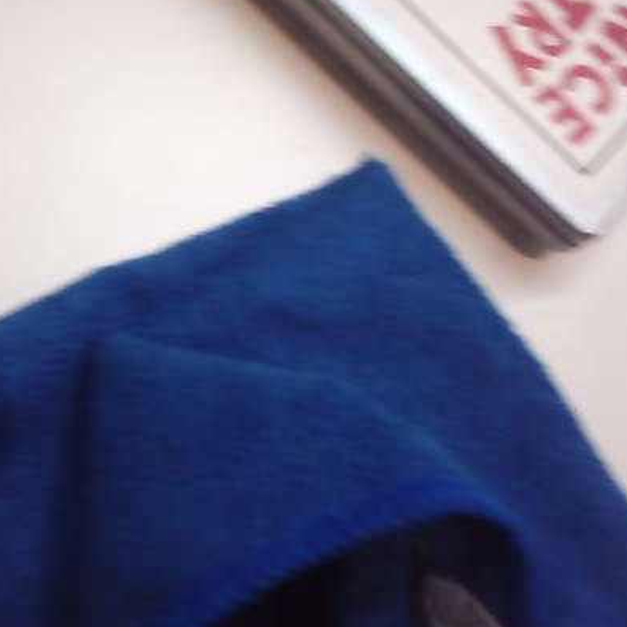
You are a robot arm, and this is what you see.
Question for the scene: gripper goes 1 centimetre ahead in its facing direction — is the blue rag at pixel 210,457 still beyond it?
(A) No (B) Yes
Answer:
B
